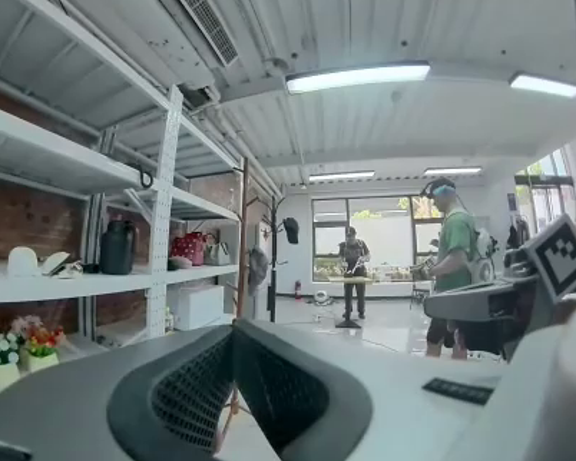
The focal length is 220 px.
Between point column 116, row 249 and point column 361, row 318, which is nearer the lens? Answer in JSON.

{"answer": "point column 116, row 249"}

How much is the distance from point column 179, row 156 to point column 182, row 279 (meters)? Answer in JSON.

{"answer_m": 0.98}

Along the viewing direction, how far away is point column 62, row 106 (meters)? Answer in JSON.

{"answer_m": 0.63}

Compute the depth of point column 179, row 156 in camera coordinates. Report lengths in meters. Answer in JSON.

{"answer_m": 1.45}

